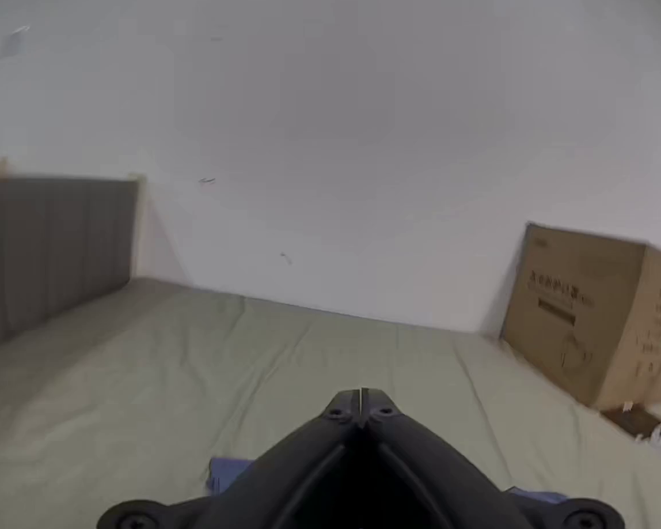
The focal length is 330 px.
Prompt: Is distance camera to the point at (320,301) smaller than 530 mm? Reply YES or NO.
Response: NO

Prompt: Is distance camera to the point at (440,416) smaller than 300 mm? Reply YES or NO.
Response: NO

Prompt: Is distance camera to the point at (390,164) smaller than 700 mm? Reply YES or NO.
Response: NO

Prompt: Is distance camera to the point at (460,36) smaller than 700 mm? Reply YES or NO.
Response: NO

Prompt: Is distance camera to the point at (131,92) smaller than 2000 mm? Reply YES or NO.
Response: YES

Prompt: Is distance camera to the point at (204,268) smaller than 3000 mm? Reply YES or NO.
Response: YES

